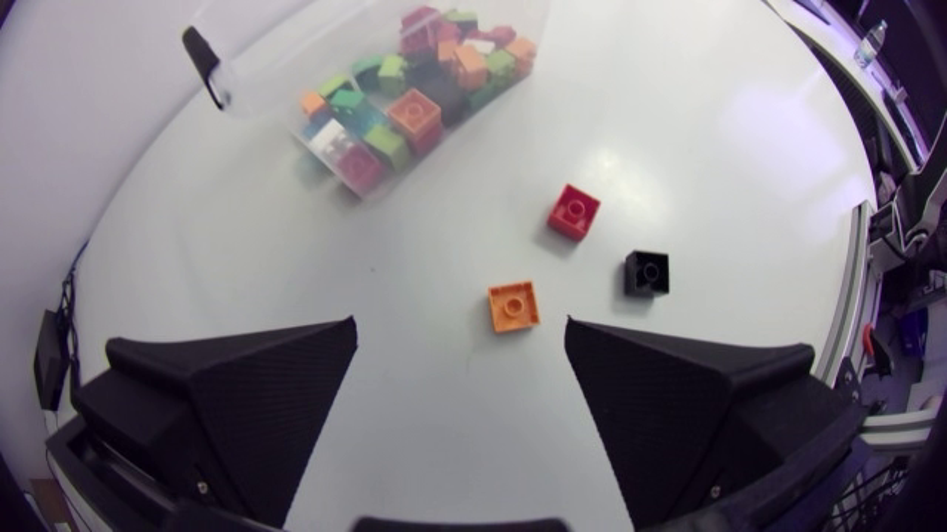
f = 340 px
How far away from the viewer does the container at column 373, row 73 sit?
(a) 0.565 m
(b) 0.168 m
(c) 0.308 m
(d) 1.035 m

(b)

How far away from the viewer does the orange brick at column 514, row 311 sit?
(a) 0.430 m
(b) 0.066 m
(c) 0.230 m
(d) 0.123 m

(c)

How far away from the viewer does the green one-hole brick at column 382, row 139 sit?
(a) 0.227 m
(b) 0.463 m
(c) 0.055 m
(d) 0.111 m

(a)

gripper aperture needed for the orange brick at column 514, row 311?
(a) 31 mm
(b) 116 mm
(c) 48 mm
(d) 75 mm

(a)

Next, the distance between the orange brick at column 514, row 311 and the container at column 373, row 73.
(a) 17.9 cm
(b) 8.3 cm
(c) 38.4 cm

(a)

